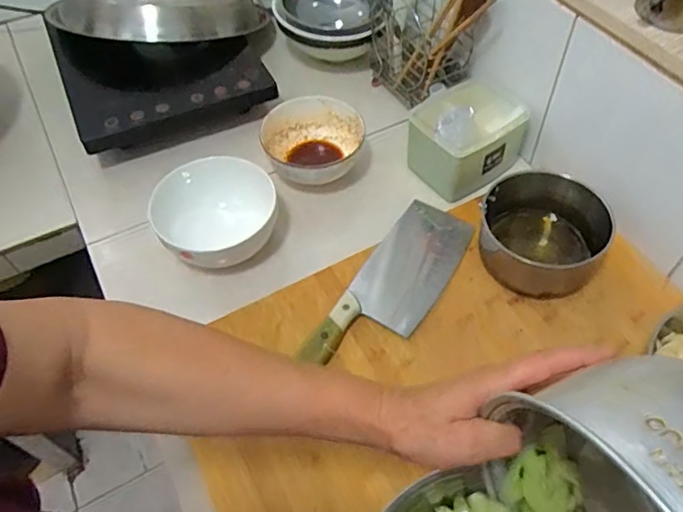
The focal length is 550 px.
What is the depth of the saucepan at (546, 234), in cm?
65.1
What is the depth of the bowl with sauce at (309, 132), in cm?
78.4
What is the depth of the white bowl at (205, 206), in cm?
69.9
